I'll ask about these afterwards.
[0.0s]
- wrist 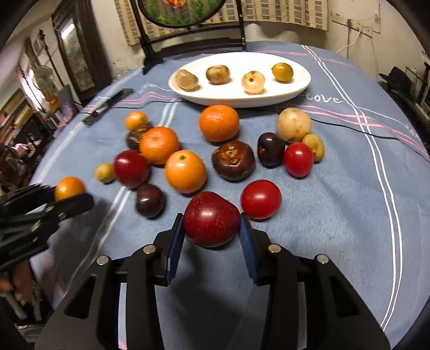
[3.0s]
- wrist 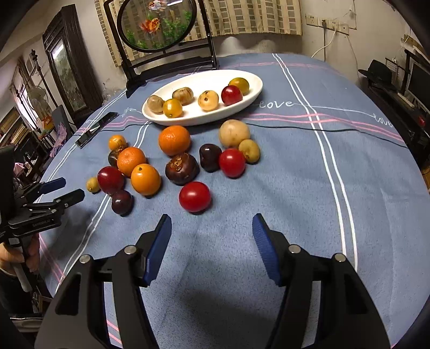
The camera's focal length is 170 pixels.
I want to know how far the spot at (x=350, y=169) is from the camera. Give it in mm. 155 mm
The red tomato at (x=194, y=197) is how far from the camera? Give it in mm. 156 mm
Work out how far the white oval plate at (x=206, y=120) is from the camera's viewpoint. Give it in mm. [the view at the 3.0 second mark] 241 mm
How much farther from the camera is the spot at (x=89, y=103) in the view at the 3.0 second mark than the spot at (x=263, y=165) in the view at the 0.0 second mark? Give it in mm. 1012 mm
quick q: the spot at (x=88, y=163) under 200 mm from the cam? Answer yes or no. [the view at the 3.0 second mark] no
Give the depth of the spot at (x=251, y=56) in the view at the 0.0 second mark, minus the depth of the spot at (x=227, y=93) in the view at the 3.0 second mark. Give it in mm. 47 mm
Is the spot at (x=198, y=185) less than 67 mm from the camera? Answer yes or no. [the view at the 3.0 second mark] no
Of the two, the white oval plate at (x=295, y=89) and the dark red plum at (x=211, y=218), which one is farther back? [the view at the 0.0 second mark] the white oval plate
